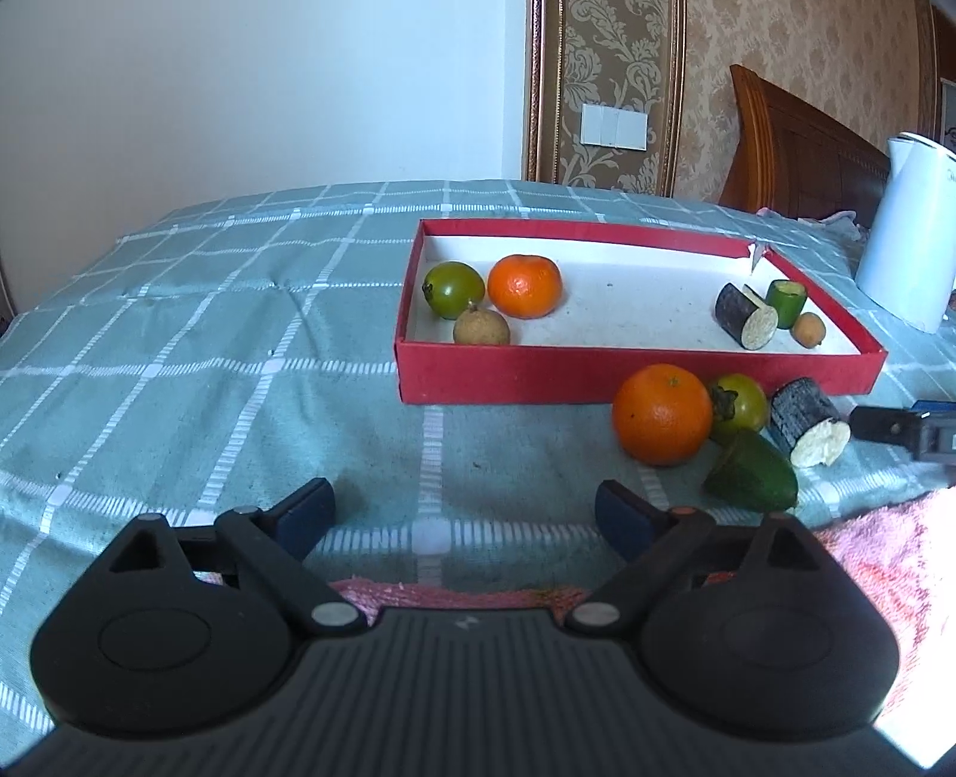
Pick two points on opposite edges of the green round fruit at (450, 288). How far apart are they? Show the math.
True size ~ 3.4 cm
Edges: (428, 304), (476, 271)
Apparent size = sqrt((476 - 428)**2 + (304 - 271)**2) = 58 px
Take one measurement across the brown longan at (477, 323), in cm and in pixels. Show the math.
True size ~ 2.6 cm
Edges: (455, 323), (508, 324)
Apparent size = sqrt((508 - 455)**2 + (324 - 323)**2) = 53 px
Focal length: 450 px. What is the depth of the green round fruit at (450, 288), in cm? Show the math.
Depth = focal length * true size / apparent size = 450 * 3.4 / 58 = 26.4 cm
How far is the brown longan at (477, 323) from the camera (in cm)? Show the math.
Depth = focal length * true size / apparent size = 450 * 2.6 / 53 = 22.1 cm
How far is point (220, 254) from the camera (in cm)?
38.4
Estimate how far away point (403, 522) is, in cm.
14.9
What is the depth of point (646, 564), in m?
0.073
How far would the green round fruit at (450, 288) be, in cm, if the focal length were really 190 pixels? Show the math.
Depth = focal length * true size / apparent size = 190 * 3.4 / 58 = 11.1 cm
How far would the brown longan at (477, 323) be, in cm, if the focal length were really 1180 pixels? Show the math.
Depth = focal length * true size / apparent size = 1180 * 2.6 / 53 = 57.9 cm
